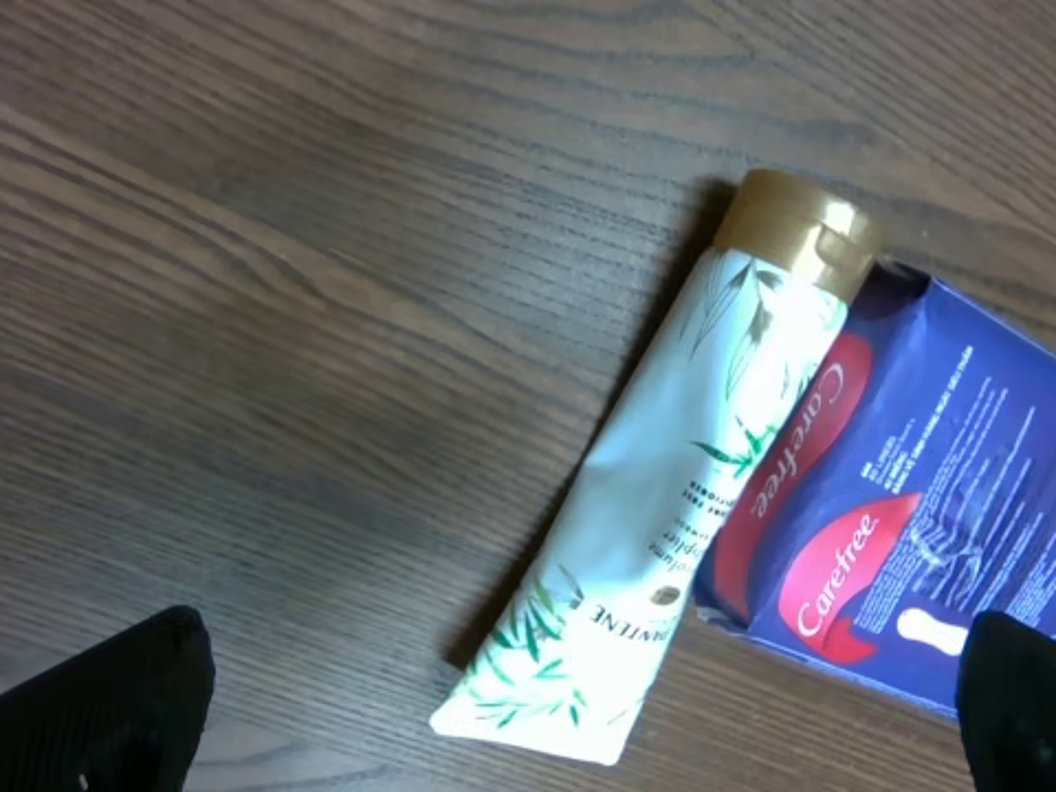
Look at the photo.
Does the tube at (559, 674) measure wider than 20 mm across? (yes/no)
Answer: yes
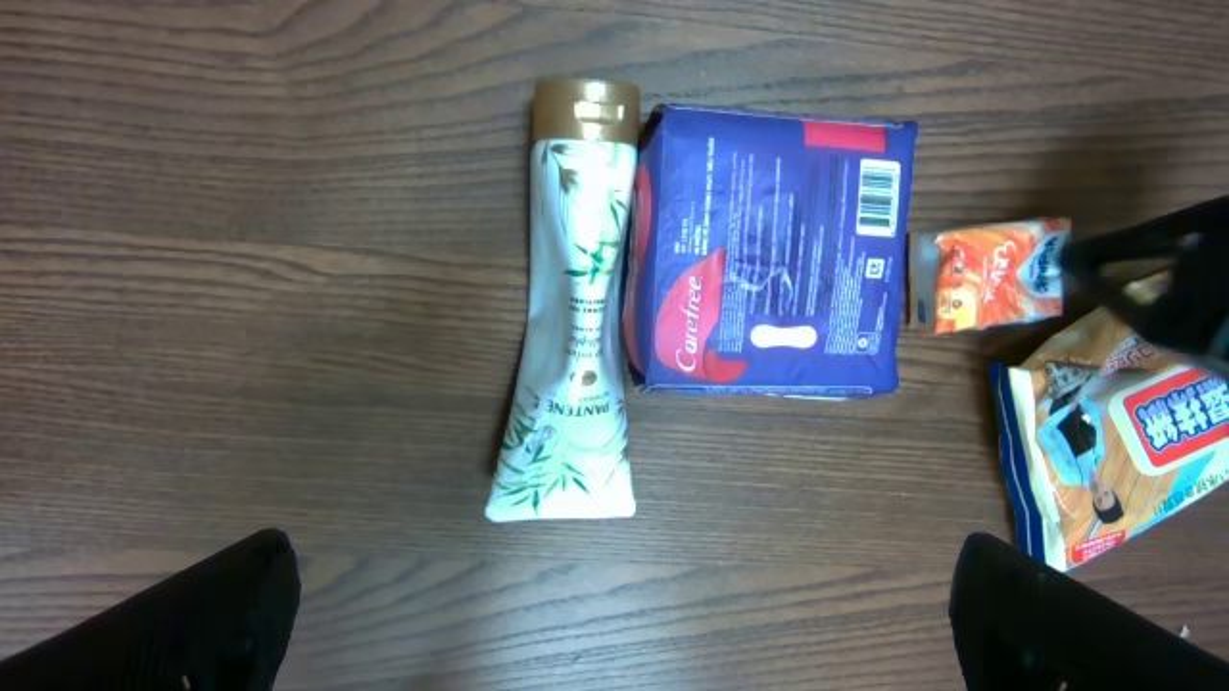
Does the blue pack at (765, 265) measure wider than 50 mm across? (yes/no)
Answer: yes
